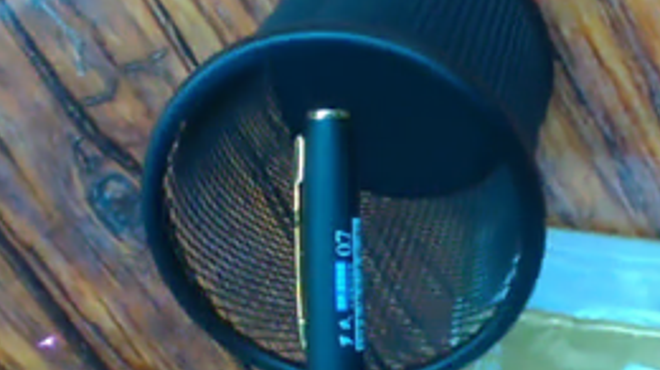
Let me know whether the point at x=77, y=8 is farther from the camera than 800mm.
no
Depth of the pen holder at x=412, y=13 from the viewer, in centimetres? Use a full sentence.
The pen holder at x=412, y=13 appears at a camera distance of 24.8cm.
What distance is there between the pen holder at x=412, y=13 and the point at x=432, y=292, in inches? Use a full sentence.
The actual distance between the pen holder at x=412, y=13 and the point at x=432, y=292 is close to 5.4in.
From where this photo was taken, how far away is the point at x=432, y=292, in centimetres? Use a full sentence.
From where the picture was taken, the point at x=432, y=292 is about 36.4cm away.
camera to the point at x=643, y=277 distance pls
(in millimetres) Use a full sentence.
Along the camera's viewing axis, the point at x=643, y=277 is 319mm out.
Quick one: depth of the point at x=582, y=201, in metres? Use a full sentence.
The z-distance from the camera to the point at x=582, y=201 is 0.342m.
